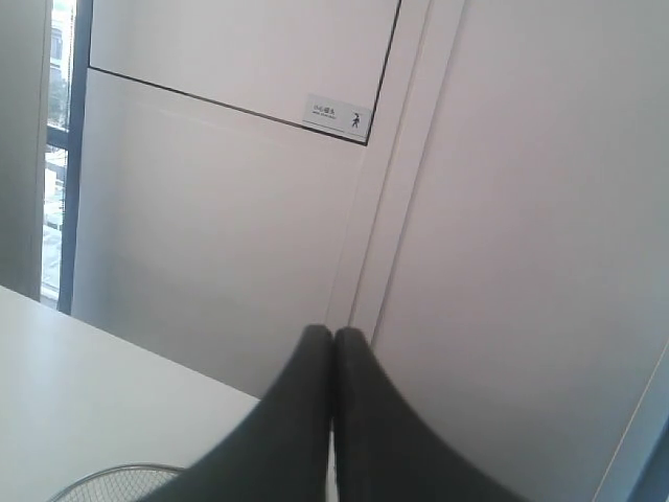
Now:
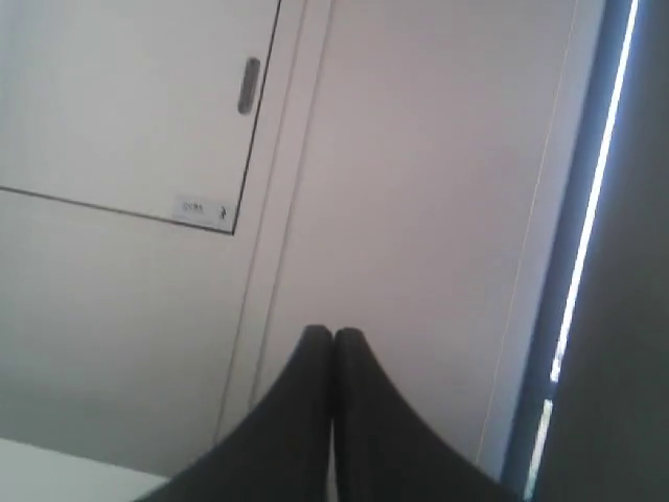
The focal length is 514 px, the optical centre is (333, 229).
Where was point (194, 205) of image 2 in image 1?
[326, 108]
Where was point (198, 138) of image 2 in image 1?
[331, 28]
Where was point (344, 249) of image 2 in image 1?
[497, 171]
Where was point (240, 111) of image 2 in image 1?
out of view
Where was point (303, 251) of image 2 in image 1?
[446, 170]
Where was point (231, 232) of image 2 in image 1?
[364, 143]
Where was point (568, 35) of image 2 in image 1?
out of view
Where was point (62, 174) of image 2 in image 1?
[191, 68]
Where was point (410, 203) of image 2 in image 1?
[593, 117]
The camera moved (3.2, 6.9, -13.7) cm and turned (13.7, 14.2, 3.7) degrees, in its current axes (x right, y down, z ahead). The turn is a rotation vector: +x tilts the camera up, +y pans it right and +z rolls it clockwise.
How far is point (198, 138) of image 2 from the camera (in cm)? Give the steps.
In image 1: (331, 28)
Lens distortion: small
With the camera's turn undone = (331, 28) rotated by (-13.7, -14.2, -3.7) degrees = (196, 161)
Disparity in y = 161 - 138 = 23 px
Pixels from centre = 161 - 229 = -68 px
Depth = (focal length * move down - pixels from centre * move ahead) / disparity = (514 * 6.9 - (-68) * (-13.7)) / 23 = (3546.6 - 931.6) / 23 = 2615 / 23 = 113.7 cm
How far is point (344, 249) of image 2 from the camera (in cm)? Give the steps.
In image 1: (497, 171)
Lens distortion: small
With the camera's turn undone = (497, 171) rotated by (-13.7, -14.2, -3.7) degrees = (364, 289)
Disparity in y = 289 - 249 = 40 px
Pixels from centre = 289 - 229 = 60 px
Depth = (focal length * move down - pixels from centre * move ahead) / disparity = (514 * 6.9 - 60 * (-13.7)) / 40 = (3546.6 - (-822)) / 40 = 4368.6 / 40 = 109.2 cm
